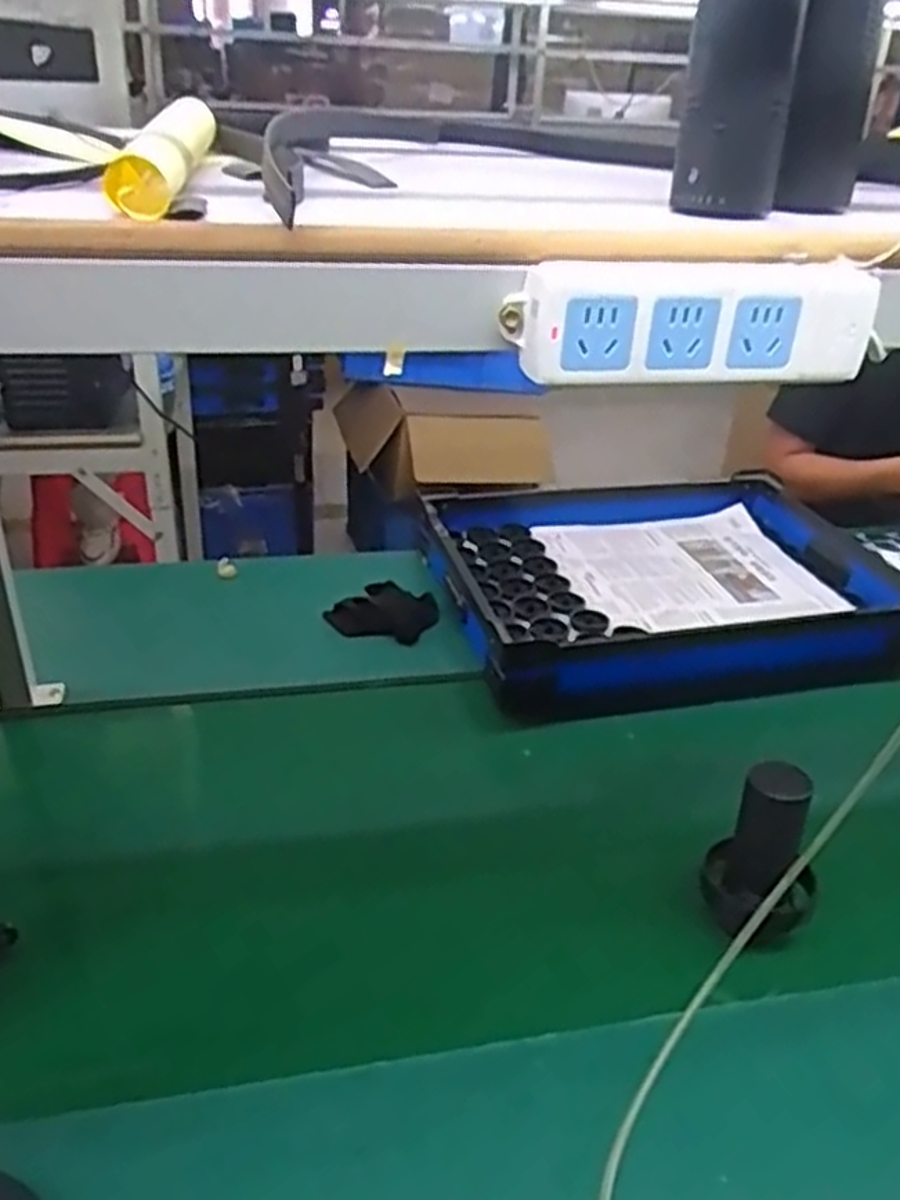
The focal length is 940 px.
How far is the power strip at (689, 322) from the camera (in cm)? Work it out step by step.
Edges: (498, 322), (874, 322)
Actual span ~ 18.1 cm
Apparent span = 874 - 498 = 376 px
Depth = focal length * actual span / apparent span = 940 * 18.1 / 376 = 45.2 cm
